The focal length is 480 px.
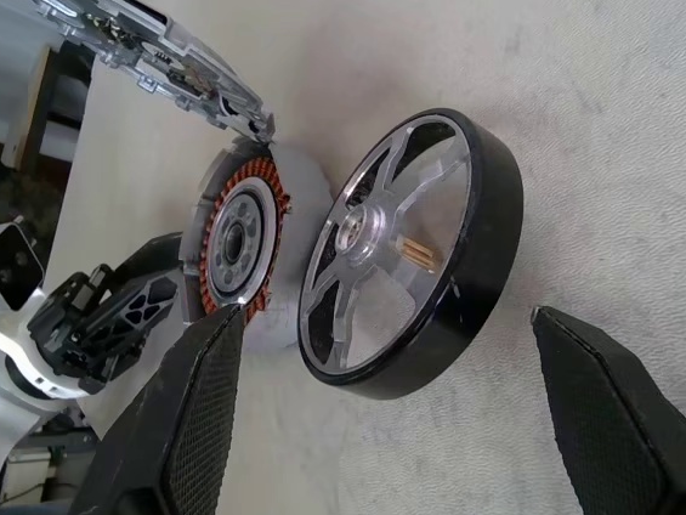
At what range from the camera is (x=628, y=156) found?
120mm

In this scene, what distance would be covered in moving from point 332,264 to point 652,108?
94mm

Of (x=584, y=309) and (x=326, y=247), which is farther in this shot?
(x=326, y=247)

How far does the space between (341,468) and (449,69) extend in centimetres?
14.8

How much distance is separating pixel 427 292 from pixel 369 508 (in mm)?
91

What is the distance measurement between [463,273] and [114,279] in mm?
258

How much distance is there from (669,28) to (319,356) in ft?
0.401

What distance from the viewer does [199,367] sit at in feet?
0.258

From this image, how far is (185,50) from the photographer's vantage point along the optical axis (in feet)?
0.457

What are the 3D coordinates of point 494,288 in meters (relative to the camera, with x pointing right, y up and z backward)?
(0.035, -0.007, -0.112)

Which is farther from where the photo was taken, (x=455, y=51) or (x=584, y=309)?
(x=455, y=51)

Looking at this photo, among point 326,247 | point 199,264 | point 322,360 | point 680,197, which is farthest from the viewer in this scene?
point 199,264

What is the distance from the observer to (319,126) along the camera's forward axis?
221 millimetres

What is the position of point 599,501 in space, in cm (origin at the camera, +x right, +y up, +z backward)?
(4.1, -3.8, -7.6)

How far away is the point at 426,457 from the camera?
149 millimetres

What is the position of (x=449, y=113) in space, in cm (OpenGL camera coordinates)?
(2.7, 3.6, -12.1)

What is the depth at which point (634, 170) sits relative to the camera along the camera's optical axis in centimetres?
11.9

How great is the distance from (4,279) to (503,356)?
0.259 m

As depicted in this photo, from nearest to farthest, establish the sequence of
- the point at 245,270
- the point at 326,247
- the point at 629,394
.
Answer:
the point at 629,394 → the point at 326,247 → the point at 245,270

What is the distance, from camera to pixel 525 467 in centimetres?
12.6

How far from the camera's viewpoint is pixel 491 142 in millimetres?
113

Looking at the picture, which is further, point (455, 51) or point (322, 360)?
point (455, 51)

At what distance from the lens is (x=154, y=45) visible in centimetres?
14.9
